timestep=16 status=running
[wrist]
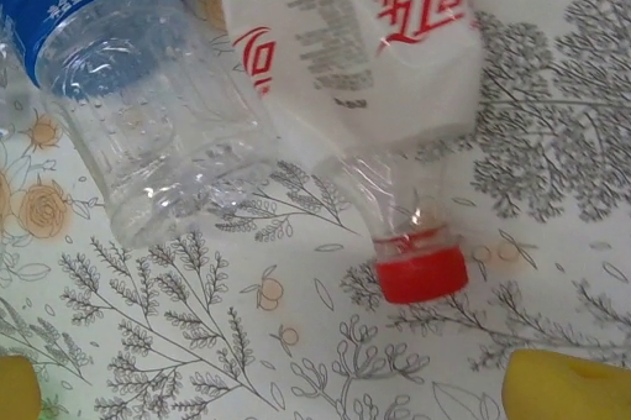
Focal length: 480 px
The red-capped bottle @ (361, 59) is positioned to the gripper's right.
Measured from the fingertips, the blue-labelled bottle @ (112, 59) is 12.1 cm away.
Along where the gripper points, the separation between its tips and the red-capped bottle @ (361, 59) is 10.0 cm.
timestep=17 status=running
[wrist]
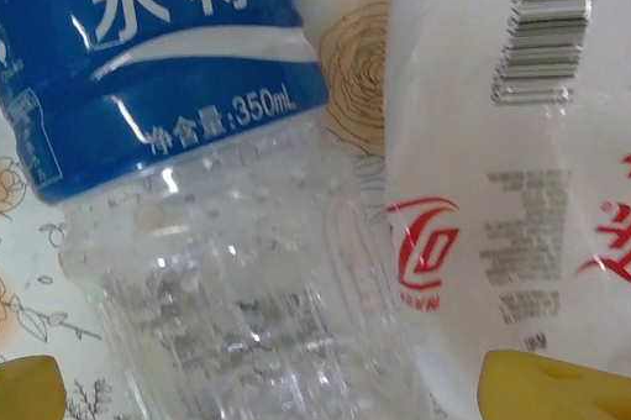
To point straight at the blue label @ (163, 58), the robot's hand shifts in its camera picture up.
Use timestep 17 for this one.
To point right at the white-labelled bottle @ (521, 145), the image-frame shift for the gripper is up.
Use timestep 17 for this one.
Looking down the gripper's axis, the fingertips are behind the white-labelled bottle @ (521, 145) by 3.5 cm.
